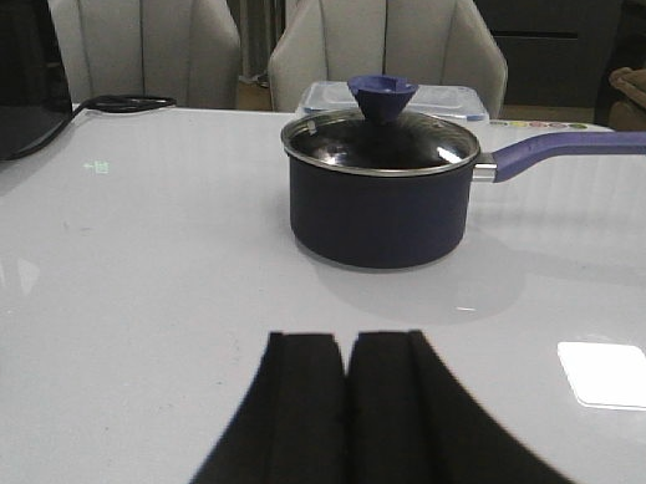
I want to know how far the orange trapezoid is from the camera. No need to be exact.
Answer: I can't tell, because I don't see any orange trapezoid.
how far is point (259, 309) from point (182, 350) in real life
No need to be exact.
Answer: 0.07 m
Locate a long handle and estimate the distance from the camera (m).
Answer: (588, 146), 0.50 m
